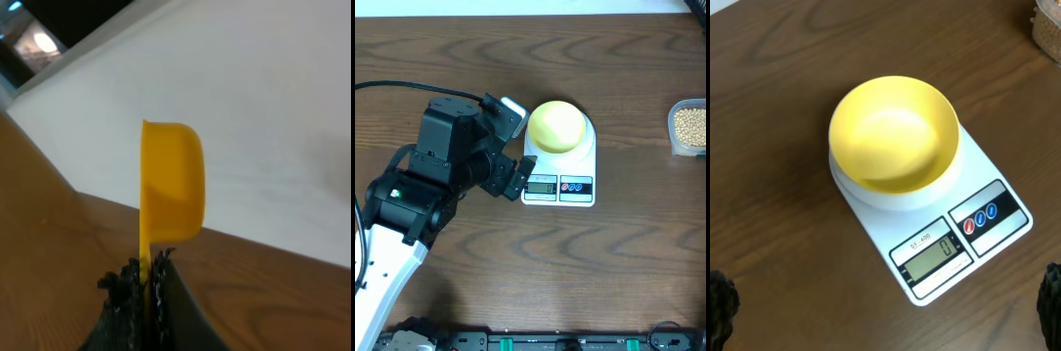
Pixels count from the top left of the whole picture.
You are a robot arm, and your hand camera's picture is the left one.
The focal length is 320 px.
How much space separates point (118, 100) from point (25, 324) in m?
0.529

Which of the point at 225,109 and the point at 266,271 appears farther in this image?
the point at 266,271

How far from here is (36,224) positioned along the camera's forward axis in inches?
39.34

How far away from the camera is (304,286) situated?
1.372ft

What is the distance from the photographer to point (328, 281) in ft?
1.340

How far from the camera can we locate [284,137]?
31.8cm

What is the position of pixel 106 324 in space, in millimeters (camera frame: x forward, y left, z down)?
(63, 14, 30)

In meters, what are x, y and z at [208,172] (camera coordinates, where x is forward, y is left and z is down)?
(0.447, -0.043, -0.005)

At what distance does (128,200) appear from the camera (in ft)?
2.529

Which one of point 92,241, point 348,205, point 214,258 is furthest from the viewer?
point 92,241

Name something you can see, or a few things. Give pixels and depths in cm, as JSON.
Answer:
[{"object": "scoop", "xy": [172, 185], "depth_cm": 9.9}]

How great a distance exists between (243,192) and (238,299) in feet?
0.492

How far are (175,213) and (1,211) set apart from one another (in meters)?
0.998

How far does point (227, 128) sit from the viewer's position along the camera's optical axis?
0.358 meters

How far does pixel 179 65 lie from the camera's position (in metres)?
0.332

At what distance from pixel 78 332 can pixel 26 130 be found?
2.070 ft

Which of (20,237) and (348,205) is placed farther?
(20,237)

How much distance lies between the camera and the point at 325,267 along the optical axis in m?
0.423
